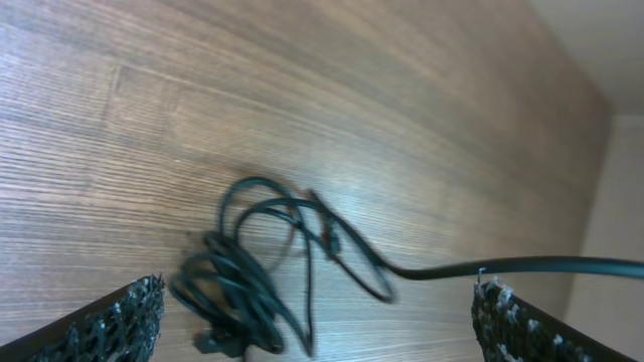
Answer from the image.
- whether the pale wall at (614, 202) is farther from the viewer than the surface at (143, 206)
(Y/N)
= Y
- I'd like to know which is nearer the camera: the surface at (156, 132) or the surface at (259, 138).
= surface at (156, 132)
- The surface at (156, 132) to the pale wall at (614, 202), how far, in m?
= 0.933
- Which of the surface at (272, 248) and the surface at (397, 68) is at the front, depth-wise?
= surface at (272, 248)
- Which is the more faraway one, the surface at (561, 65) or the surface at (293, 292)?
= surface at (561, 65)
- Taking depth into account, what's the distance between the surface at (143, 206) and the surface at (293, 292), in m?
= 0.154
